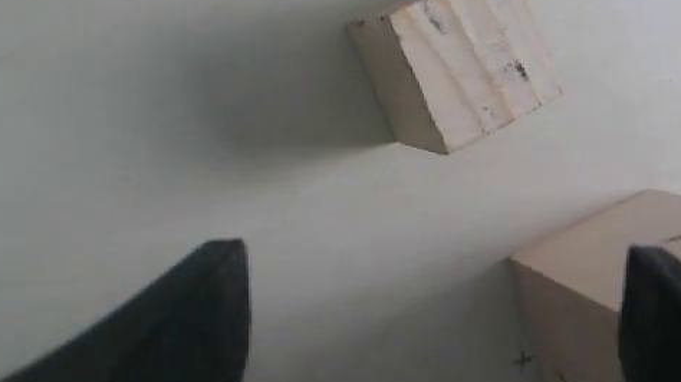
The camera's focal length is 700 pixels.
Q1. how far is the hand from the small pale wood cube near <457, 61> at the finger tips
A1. 4.7 inches

